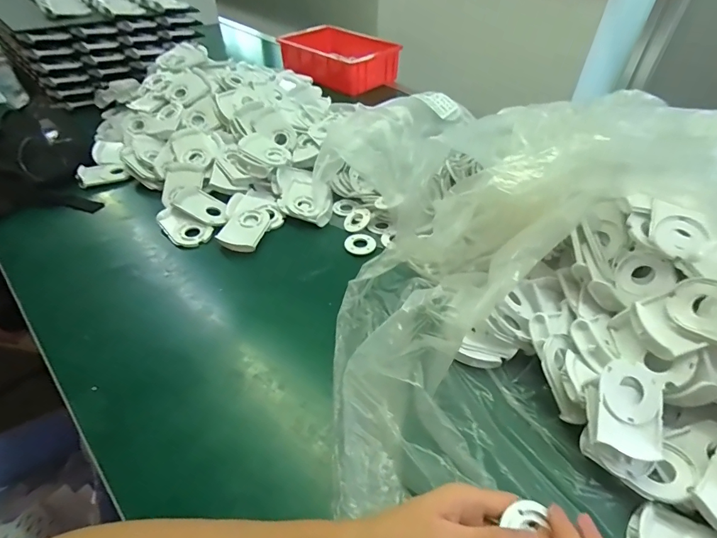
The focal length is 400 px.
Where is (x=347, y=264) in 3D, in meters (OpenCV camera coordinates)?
(-0.015, -0.006, 0.565)

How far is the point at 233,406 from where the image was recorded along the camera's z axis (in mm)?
409

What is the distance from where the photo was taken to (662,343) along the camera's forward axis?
34.8 cm

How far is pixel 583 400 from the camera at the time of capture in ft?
1.127

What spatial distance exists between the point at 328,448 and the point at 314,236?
33.2 centimetres

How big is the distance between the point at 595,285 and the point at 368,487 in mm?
300

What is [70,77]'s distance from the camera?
0.905 meters

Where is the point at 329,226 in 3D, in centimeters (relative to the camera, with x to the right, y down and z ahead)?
(-4.4, -6.5, 62.3)

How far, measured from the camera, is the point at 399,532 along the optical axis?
0.846 ft

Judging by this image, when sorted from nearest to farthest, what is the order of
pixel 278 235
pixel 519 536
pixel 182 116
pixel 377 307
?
pixel 519 536 → pixel 377 307 → pixel 278 235 → pixel 182 116

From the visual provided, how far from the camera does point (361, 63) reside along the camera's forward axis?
1.025 meters

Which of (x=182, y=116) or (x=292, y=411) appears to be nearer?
(x=292, y=411)

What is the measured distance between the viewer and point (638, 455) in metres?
0.316

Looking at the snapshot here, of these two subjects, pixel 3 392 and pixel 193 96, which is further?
pixel 3 392

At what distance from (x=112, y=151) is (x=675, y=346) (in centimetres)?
90.0

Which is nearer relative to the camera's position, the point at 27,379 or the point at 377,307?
the point at 377,307

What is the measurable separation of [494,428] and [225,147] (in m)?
0.608

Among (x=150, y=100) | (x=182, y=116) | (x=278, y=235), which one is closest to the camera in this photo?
(x=278, y=235)

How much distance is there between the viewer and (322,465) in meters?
0.355

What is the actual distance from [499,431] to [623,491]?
0.369ft

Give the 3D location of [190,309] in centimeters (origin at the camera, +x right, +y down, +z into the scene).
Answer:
(-20.7, 5.1, 50.0)

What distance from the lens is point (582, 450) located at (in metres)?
0.360

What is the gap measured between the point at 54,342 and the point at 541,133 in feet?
2.165
